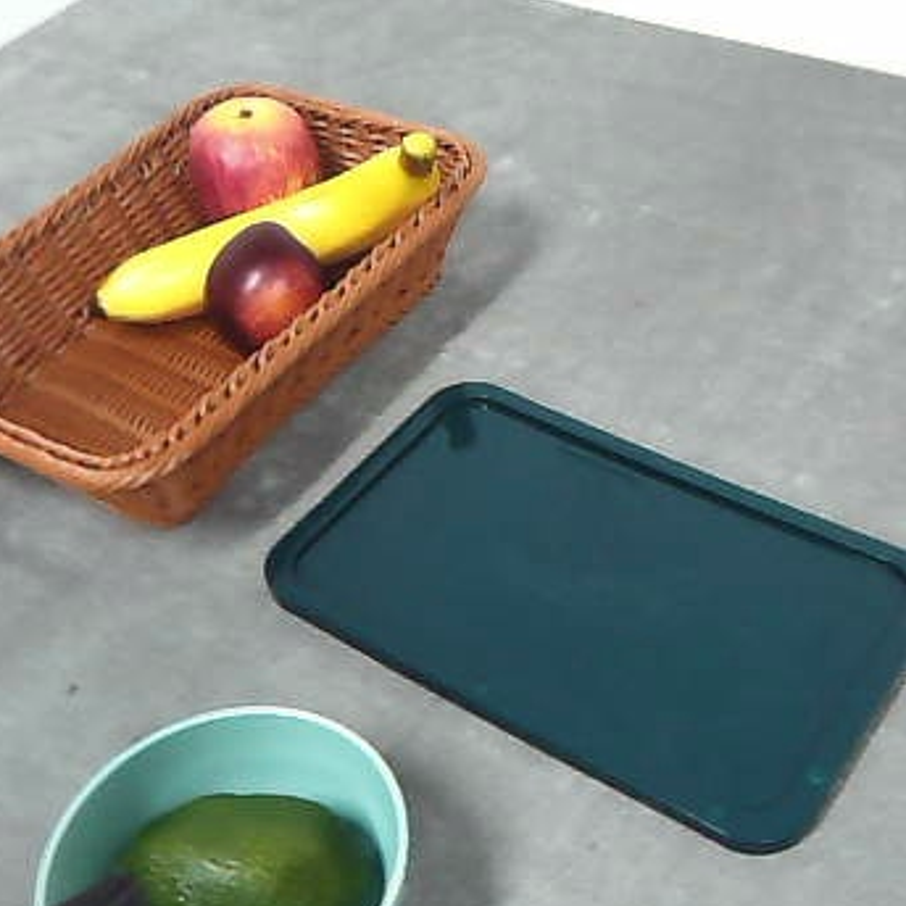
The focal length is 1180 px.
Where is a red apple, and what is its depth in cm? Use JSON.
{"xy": [251, 140], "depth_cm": 65.5}
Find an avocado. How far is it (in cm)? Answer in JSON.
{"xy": [246, 875], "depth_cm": 39.0}
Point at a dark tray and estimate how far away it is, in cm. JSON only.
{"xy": [691, 638], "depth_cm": 49.7}
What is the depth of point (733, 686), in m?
0.480
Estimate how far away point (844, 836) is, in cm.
43.9
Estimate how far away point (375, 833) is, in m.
0.425
